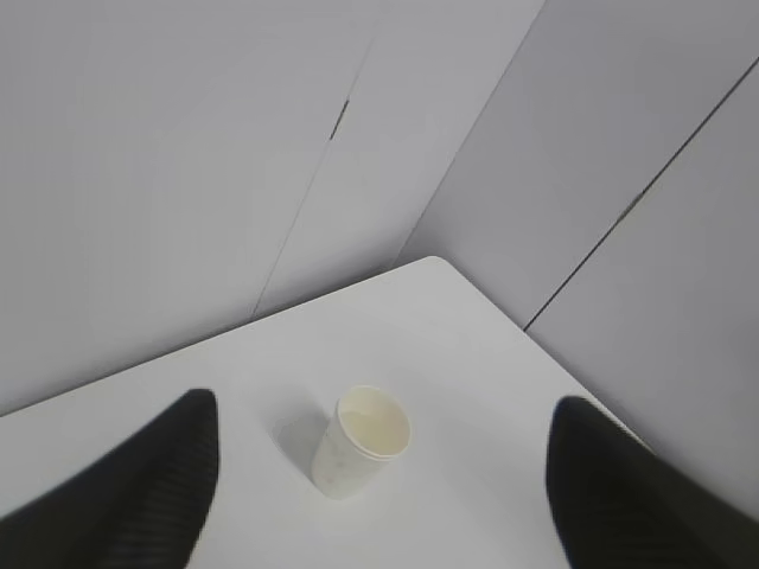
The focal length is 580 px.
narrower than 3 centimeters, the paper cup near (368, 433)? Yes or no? No.
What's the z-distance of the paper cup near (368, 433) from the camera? 21.8 inches.
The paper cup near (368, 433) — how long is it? 4.2 inches.
